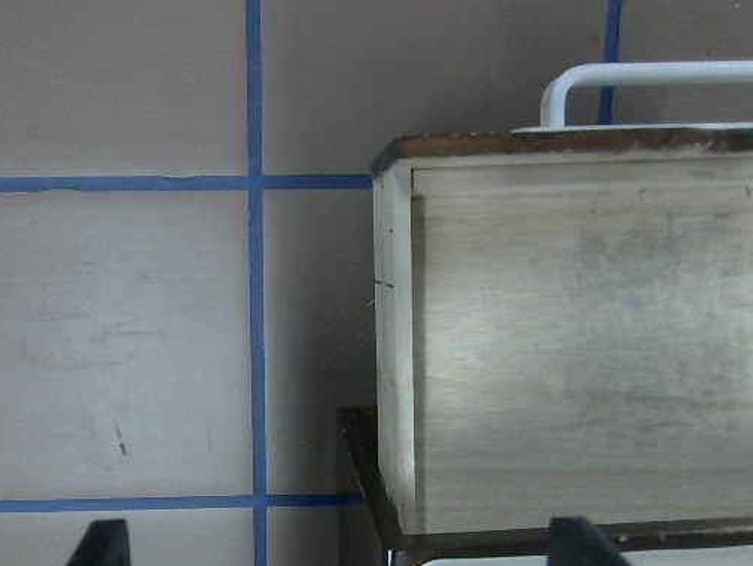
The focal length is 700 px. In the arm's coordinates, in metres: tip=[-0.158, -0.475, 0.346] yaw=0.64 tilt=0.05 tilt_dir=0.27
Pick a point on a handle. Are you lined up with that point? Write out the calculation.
Handle: pixel (718, 73)
Spot straight below the gripper: (295, 304)
Error right in the picture ≈ 0.214 m
Error up in the picture ≈ 0.131 m
Picture right, in the arm's axes = (cos(yaw), sin(yaw)) = (cos(0.64), sin(0.64)) = (0.802, 0.597)
Picture up, in the arm's axes = (-sin(yaw), cos(yaw)) = (-0.597, 0.802)
Move = error right · picture right + error up · picture up = 0.214 · (0.802, 0.597) + 0.131 · (-0.597, 0.802) = (0.093, 0.233) m
Target = tip + move = (-0.158, -0.475) + (0.093, 0.233) = (-0.065, -0.242) m
Distance to move = √(0.093² + 0.233²) = 0.251 m
Lined up (within 0.02 m)? 0.251 ≥ 0.02, so no
